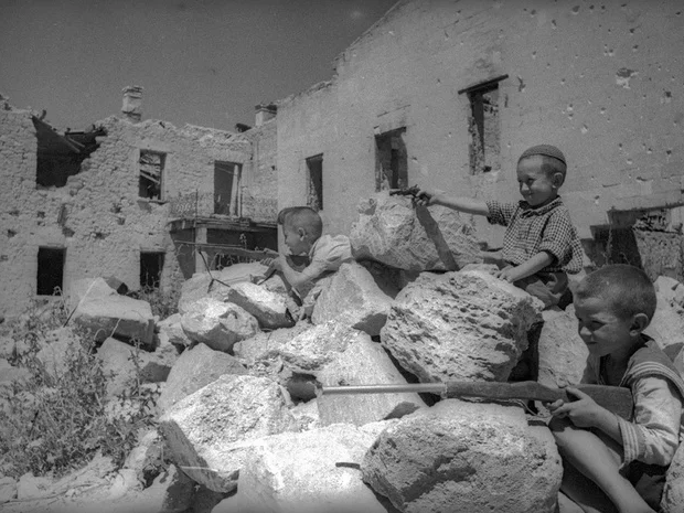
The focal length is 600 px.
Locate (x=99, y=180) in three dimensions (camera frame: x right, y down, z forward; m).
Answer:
(-5.99, -1.88, 15.00)

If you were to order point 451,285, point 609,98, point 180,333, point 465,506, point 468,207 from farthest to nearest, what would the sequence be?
point 609,98, point 180,333, point 468,207, point 451,285, point 465,506

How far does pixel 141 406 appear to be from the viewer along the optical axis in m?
3.58

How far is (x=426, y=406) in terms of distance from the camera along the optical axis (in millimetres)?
2634

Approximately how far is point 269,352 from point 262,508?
1.36 metres

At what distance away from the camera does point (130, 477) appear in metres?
3.11

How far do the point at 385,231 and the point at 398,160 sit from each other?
935 cm

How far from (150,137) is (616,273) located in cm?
1546

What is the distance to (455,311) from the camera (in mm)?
2557

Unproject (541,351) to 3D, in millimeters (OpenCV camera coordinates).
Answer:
(943, 450, 2827)

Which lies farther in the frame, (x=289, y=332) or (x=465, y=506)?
(x=289, y=332)

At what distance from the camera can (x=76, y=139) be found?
15.3 m

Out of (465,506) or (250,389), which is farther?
(250,389)

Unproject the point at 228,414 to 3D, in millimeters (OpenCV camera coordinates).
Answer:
(-504, 705, 2694)

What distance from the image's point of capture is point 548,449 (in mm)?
2013

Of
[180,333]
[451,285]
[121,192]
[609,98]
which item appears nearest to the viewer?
[451,285]

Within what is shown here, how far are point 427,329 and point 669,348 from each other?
1644mm

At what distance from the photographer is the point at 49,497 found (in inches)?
125

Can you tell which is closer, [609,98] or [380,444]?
[380,444]

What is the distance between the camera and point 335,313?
3419 mm

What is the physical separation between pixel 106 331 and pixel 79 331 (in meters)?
0.19

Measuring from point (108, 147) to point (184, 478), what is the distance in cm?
1413

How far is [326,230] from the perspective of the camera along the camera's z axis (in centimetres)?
1283
